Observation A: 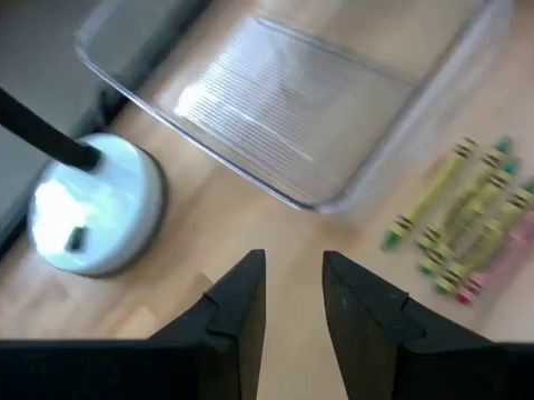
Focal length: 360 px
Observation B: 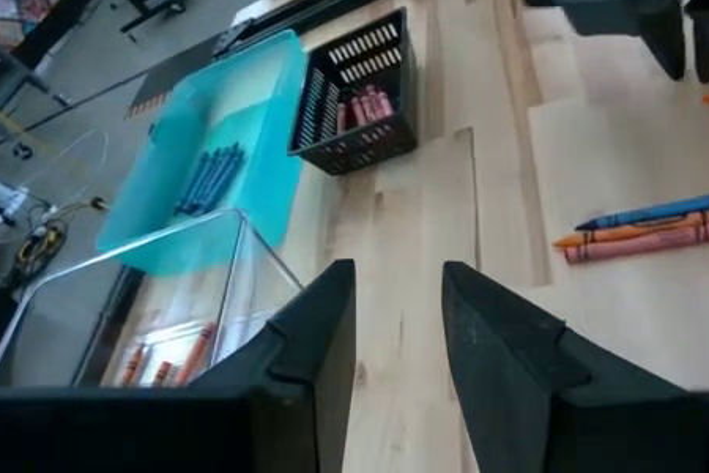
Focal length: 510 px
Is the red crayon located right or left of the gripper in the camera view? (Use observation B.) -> Right.
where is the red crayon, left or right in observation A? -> Right.
